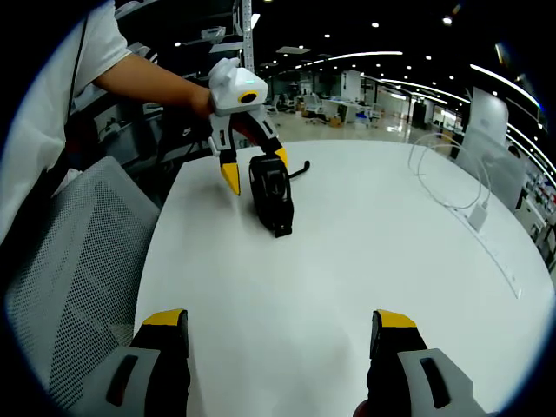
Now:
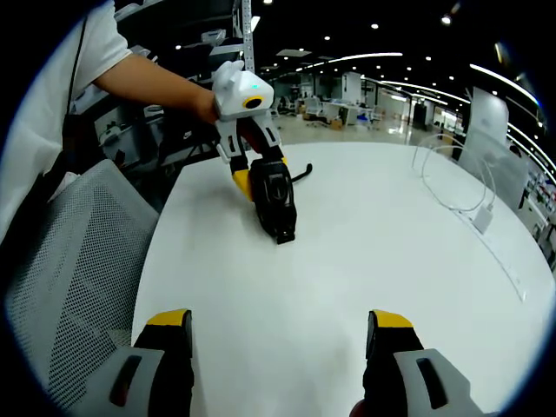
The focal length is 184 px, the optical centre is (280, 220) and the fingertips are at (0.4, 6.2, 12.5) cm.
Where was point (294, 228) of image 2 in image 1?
[291, 223]
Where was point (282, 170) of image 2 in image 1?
[280, 167]
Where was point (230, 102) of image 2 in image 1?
[226, 97]
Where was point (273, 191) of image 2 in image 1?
[271, 187]
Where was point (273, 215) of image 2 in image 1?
[270, 210]
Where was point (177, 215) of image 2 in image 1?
[177, 211]
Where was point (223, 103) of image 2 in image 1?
[219, 99]
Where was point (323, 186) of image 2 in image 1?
[321, 182]
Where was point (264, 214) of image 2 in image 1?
[262, 208]
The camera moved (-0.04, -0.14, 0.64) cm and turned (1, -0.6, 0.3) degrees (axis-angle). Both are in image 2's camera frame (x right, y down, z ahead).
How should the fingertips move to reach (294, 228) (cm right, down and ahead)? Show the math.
In image 1: (291, 223)
Lens distortion: small
Without the rotation = (291, 223) rotated by (-1, 0.6, -0.3) degrees = (293, 226)
Disparity in y = 226 - 228 = -2 px, too small to triangulate
Depth by eye ≈ 23.7 cm
Right of the camera = (x - centre x) * depth / focal length = (294 - 280) * 23.7 / 184 = 1.8 cm
Down from the camera = (y - centre y) * depth / focal length = (228 - 220) * 23.7 / 184 = 1.0 cm
From the fingertips = (right, down, depth) - fingertips = (1.8, 1.0, 23.7) - (0.4, 6.2, 12.5) = (1.4, -5.2, 11.2) cm
Between the fingers? no
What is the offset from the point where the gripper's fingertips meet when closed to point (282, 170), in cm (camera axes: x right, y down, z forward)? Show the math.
In image 1: (280, 167)
Lens distortion: small
Without the rotation = (280, 167) rotated by (-1, 0.6, -0.3) degrees = (282, 170)
Disparity in x = 282 - 282 = 0 px, too small to triangulate
Depth by eye ≈ 22.4 cm
Right of the camera ≈ 0.3 cm
Down from the camera ≈ -6.3 cm
From the fingertips = (right, down, depth) - fingertips = (0.3, -6.3, 22.4) - (0.4, 6.2, 12.5) = (-0.1, -12.5, 9.9) cm
Between the fingers? no
